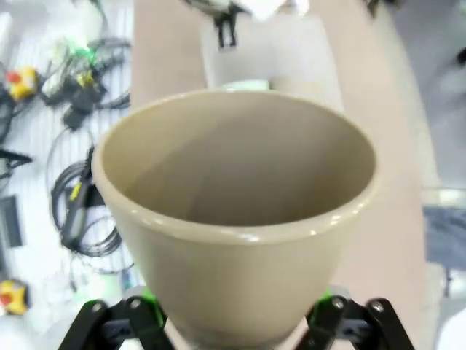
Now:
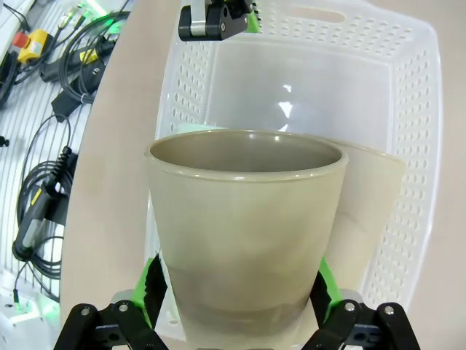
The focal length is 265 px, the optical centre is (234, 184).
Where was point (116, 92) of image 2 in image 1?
[145, 87]
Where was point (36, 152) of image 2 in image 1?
[55, 164]
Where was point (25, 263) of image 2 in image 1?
[72, 257]
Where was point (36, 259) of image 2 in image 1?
[82, 246]
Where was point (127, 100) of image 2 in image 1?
[155, 90]
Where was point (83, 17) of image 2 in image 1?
[68, 47]
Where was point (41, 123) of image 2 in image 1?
[53, 140]
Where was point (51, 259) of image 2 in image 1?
[97, 240]
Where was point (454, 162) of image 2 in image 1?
[349, 78]
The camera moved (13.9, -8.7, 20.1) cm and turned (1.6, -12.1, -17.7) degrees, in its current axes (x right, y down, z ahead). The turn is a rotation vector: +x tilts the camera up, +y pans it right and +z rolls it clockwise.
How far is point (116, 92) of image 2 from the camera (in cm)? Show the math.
Same point in image 1: (145, 87)
Lens distortion: too large to triangulate
Estimated depth ~ 29.5 cm
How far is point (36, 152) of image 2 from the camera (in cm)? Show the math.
Same point in image 1: (55, 164)
Lens distortion: too large to triangulate
Estimated depth ~ 47.0 cm
